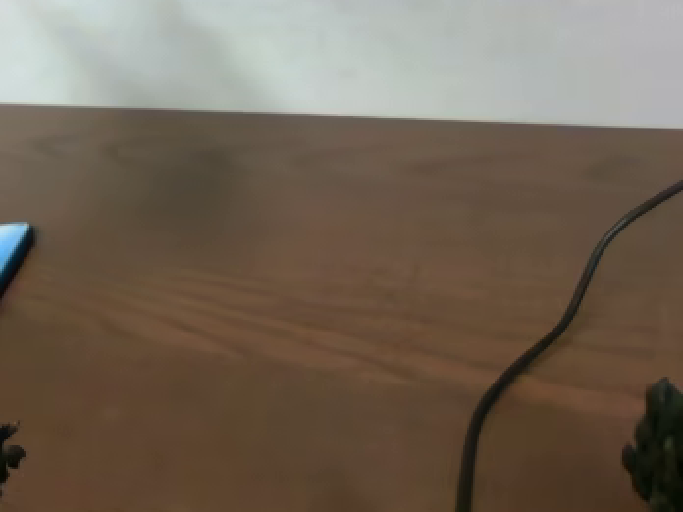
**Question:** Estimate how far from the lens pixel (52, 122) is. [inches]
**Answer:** 26.9 in.

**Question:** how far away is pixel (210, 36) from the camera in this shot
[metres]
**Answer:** 0.627 m.

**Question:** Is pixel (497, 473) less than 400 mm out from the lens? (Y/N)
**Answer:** Y.

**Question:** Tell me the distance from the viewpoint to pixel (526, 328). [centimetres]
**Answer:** 36.3 cm.

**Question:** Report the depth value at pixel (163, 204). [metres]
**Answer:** 0.510 m.

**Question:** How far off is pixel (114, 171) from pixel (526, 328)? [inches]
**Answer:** 15.3 in.

